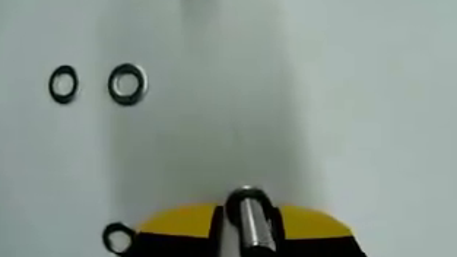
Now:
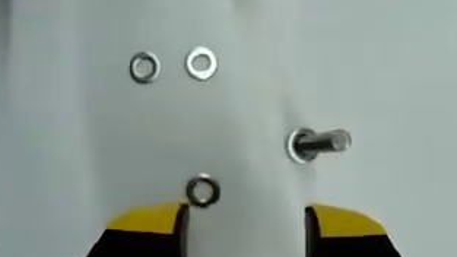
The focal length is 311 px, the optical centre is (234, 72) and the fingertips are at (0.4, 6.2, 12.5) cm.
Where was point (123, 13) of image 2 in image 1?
[51, 16]
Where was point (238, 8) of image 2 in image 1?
[188, 10]
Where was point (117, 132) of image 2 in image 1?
[34, 155]
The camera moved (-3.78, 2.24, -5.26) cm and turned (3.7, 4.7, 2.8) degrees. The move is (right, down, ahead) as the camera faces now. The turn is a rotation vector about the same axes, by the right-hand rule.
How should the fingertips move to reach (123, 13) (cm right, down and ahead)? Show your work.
In image 1: (51, 16)
Lens distortion: too large to triangulate
Depth by eye ≈ 18.8 cm
Right of the camera ≈ -7.1 cm
Down from the camera ≈ -3.8 cm
From the fingertips = (right, down, depth) - fingertips = (-7.1, -3.8, 18.8) - (0.4, 6.2, 12.5) = (-7.5, -10.0, 6.3) cm
Would closing now pinch that exact spot? no
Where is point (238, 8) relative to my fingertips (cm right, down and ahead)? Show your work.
In image 1: (188, 10)
Lens distortion: small
Without the rotation = (188, 10) rotated by (-3.7, -4.7, -2.8) degrees = (160, 33)
Disparity in x = 160 - 238 = -78 px
Pixels from centre = 160 - 234 = -74 px
Depth = (focal length × move right - pixels from centre × move ahead) / disparity = (311 × (-3.78) - (-74) × (-5.26)) / (-78) = (-1175.58 - 389.24) / (-78) = -1564.82 / (-78) = 20.1 cm
Right of the camera ≈ 0.3 cm
Down from the camera ≈ -4.3 cm
From the fingertips = (right, down, depth) - fingertips = (0.3, -4.3, 20.1) - (0.4, 6.2, 12.5) = (-0.1, -10.5, 7.6) cm
Would closing now pinch that exact spot? no
